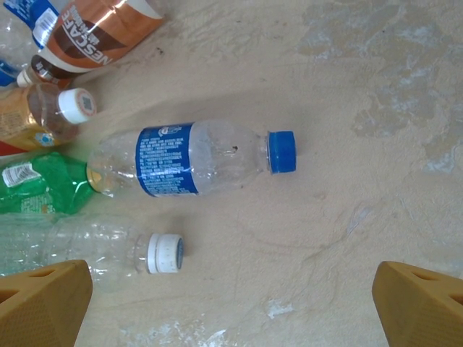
> A person stands in front of the camera, facing it. Which of their hands, left or right, is farther from the green bottle at (44, 183)?
A: right
B: left
B
> In Hebrew reading order, which of the blue-capped bottle at (203, 157) or the brown bottle at (42, 116) would be read last?
A: the blue-capped bottle
B: the brown bottle
B
> From the camera's angle, does the green bottle at (44, 183) head right if it's pushed at the blue-capped bottle at (203, 157)?
A: no
B: yes
B
> A crop window starts centred on the image; to bring it closer to the brown bottle at (42, 116), should it slide right or left?
A: right
B: left
B
